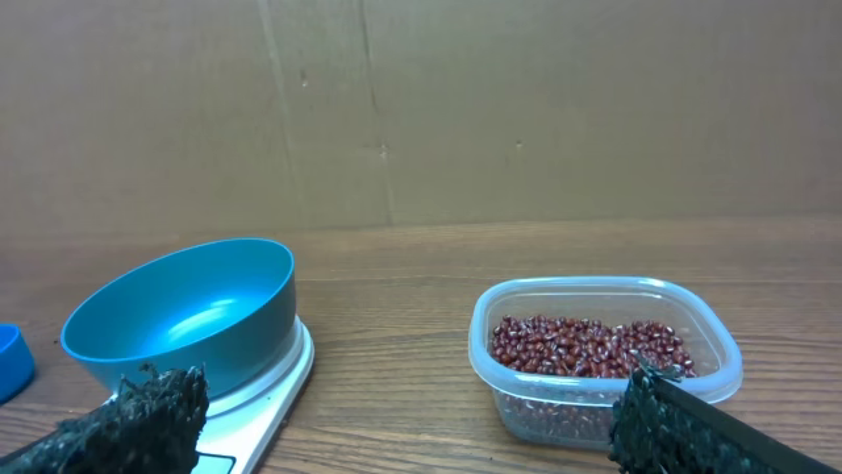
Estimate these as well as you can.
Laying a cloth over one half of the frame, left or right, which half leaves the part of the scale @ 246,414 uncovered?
Right
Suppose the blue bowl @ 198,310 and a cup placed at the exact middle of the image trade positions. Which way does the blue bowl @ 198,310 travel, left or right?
Right
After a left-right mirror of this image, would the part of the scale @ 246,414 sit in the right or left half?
Right
